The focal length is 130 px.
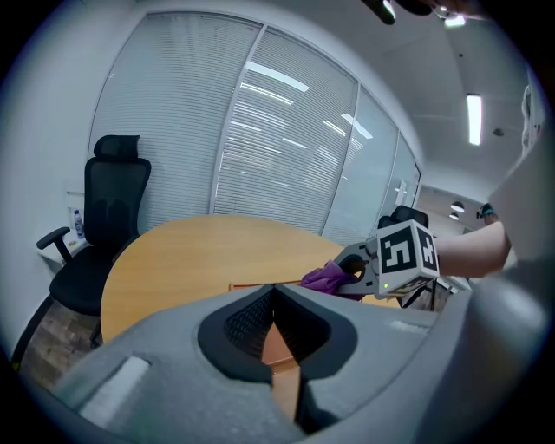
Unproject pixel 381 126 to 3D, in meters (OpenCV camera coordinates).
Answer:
(1.409, -1.254, 1.232)

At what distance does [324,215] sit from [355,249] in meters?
1.162

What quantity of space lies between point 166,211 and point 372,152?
220.9 cm

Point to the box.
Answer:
[251,284]

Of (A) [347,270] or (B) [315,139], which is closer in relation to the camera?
(A) [347,270]

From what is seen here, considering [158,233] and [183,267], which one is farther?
[158,233]

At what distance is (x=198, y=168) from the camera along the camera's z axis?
2.632ft

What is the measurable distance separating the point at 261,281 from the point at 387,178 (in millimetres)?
2256

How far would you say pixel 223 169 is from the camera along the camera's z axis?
2.805ft

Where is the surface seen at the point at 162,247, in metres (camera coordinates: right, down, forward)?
(-0.375, 0.091, 0.349)

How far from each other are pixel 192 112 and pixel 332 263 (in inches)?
44.71

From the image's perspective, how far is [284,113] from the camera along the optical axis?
2.782ft

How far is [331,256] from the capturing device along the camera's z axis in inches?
24.11

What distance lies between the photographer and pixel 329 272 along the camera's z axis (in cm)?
23.1

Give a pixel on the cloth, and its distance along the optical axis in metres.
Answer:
(325, 280), 0.222 metres

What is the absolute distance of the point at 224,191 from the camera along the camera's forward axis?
90.8 centimetres

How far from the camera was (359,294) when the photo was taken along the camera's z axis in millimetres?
185

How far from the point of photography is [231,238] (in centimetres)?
55.3

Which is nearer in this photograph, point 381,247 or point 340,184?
point 381,247
